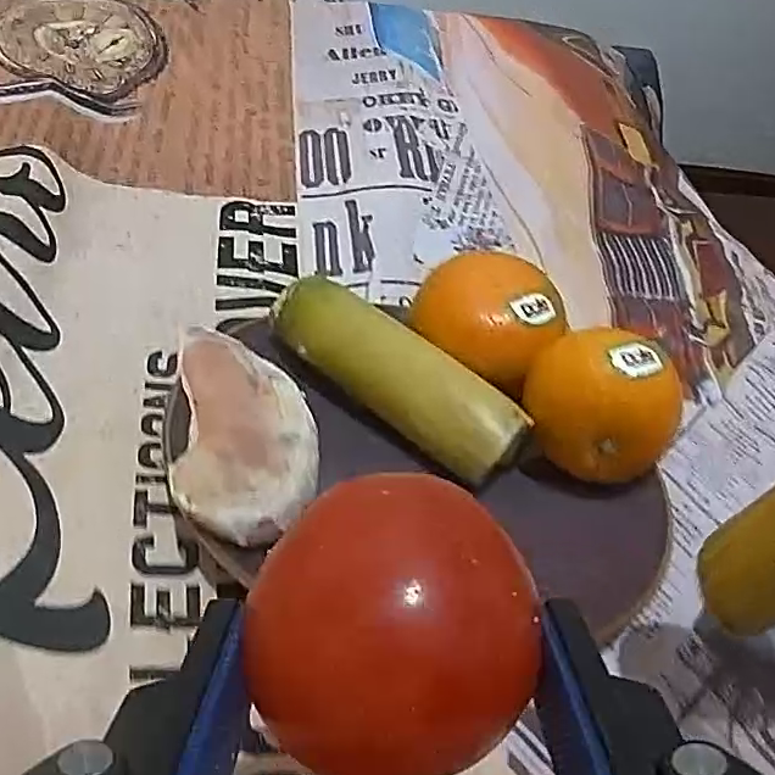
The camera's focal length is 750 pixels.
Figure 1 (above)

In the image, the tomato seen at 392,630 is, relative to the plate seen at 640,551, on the left.
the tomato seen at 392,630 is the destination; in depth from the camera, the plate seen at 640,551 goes closer
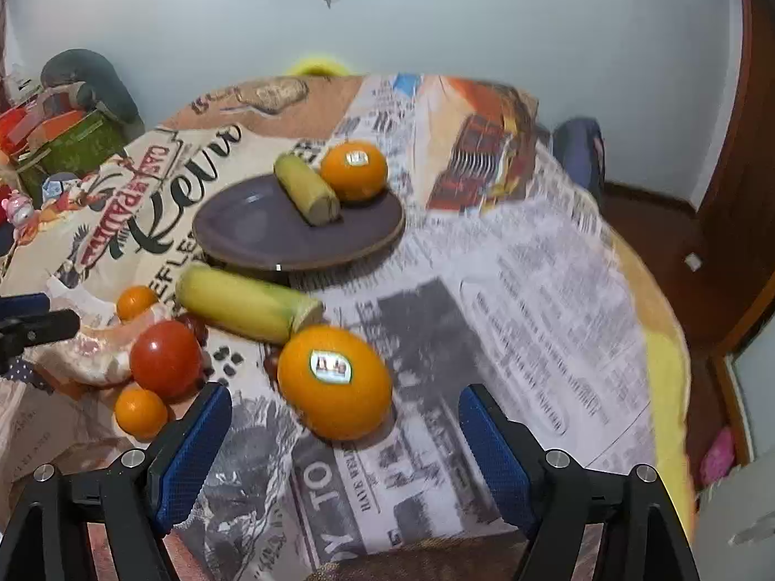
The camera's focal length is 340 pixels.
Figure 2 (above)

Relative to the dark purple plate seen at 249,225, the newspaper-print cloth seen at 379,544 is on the right in the image.
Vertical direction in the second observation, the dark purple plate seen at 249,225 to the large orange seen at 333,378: down.
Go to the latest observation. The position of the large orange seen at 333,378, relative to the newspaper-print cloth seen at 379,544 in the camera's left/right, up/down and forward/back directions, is 0.023m to the left, 0.087m up and 0.008m forward.
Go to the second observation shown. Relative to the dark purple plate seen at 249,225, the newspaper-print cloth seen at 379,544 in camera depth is closer.
